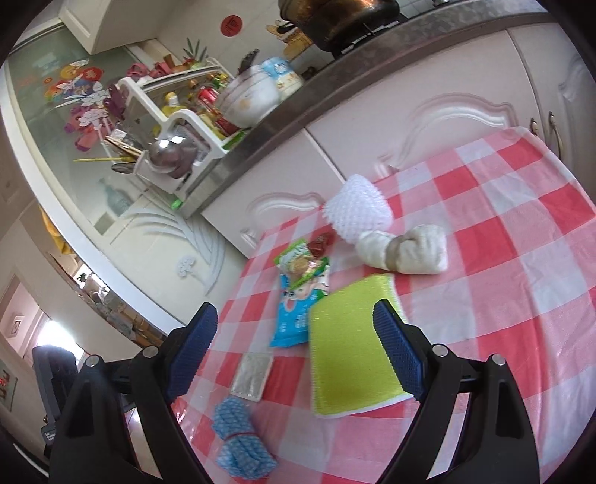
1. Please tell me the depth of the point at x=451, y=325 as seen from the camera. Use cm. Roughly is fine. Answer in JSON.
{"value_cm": 14}
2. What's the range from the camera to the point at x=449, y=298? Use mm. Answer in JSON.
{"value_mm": 153}
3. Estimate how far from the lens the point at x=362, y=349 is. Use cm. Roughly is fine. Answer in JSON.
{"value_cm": 15}
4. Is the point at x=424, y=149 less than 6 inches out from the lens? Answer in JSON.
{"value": false}
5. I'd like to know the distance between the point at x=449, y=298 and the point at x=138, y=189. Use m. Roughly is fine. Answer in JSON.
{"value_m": 0.75}
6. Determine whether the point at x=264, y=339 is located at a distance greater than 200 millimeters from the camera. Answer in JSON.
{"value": true}
